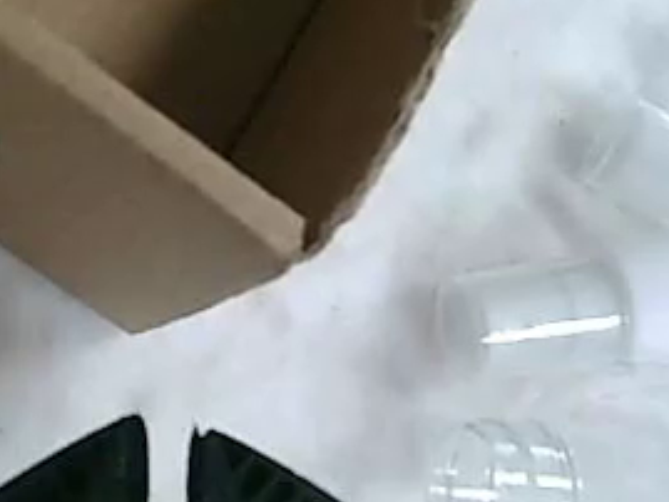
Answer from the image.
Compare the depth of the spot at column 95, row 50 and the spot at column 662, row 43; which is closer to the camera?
the spot at column 95, row 50
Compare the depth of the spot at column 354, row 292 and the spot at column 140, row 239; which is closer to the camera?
the spot at column 140, row 239
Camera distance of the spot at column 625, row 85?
23.5 cm
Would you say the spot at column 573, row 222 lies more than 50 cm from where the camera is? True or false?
false
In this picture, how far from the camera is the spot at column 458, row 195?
21.8 cm
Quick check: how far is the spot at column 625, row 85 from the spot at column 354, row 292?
7.5 cm
